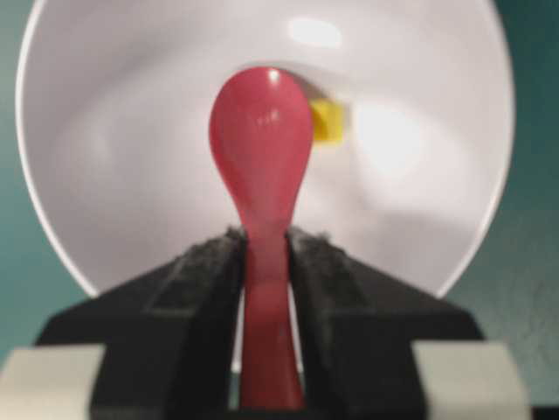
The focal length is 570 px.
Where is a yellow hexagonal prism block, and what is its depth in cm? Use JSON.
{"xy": [329, 121], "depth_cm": 22.7}
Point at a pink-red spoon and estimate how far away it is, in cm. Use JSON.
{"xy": [263, 149], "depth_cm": 17.9}
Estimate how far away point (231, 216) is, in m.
0.241
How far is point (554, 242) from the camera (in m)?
0.245
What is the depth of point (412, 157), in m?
0.213
